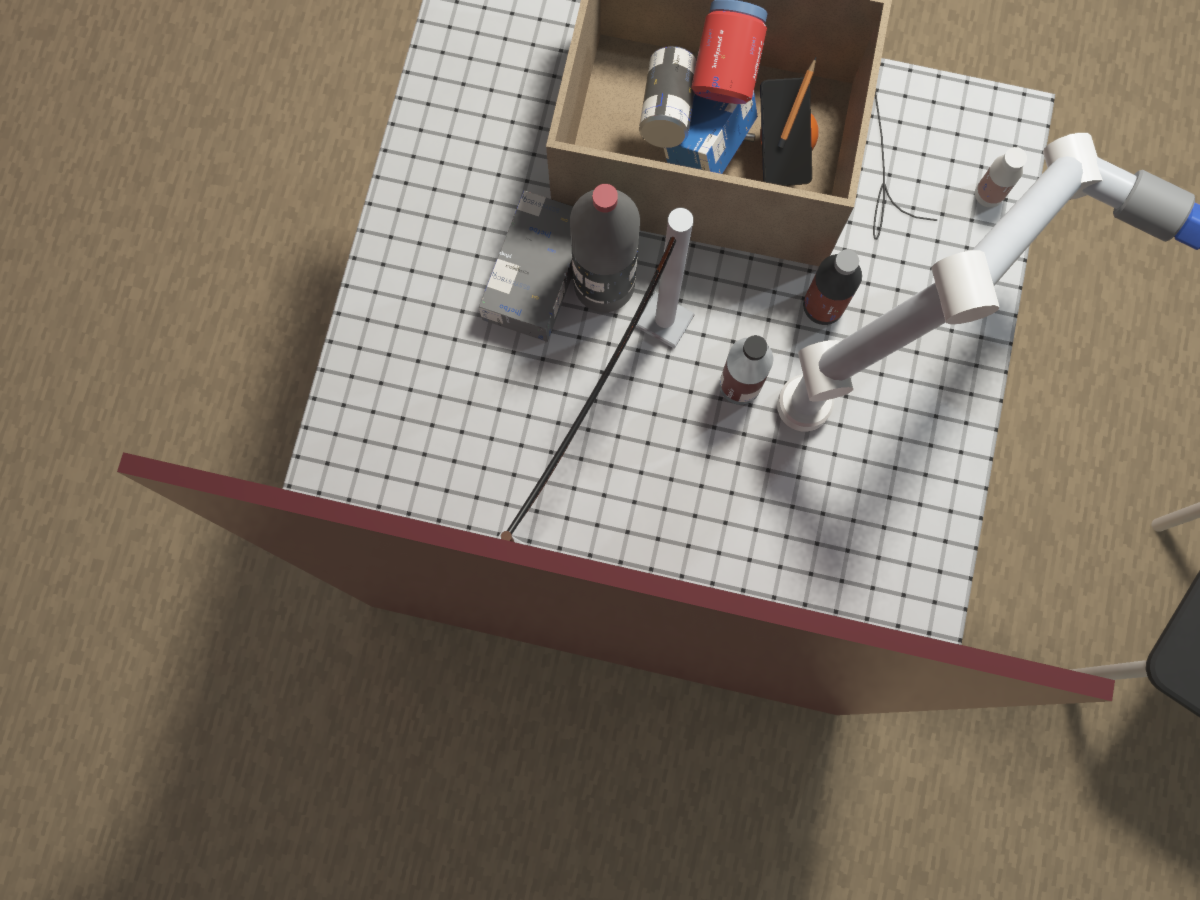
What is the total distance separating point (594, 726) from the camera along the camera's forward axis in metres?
2.604

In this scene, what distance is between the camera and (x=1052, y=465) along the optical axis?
2716 millimetres

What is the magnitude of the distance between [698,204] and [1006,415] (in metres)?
1.266

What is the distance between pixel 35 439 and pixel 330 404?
4.014 feet

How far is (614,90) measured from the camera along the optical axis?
1.911 metres

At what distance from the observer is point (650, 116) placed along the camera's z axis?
5.531ft

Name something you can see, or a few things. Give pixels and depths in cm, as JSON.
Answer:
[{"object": "can", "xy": [668, 97], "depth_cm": 169.1}, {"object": "box", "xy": [531, 268], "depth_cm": 179.3}]

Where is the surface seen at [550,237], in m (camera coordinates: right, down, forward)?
(-0.069, -0.296, 1.803)

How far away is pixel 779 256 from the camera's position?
185.2 cm

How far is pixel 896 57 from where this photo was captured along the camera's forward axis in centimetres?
291.2

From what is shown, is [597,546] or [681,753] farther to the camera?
[681,753]

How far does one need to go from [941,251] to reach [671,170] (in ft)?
1.500

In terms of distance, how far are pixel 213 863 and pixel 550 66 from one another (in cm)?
166.7

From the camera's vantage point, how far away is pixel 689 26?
1.857m

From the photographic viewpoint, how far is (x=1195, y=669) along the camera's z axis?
7.131 feet

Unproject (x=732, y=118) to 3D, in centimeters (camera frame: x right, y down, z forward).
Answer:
(17.9, -44.7, 174.6)

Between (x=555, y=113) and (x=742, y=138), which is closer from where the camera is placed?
(x=555, y=113)
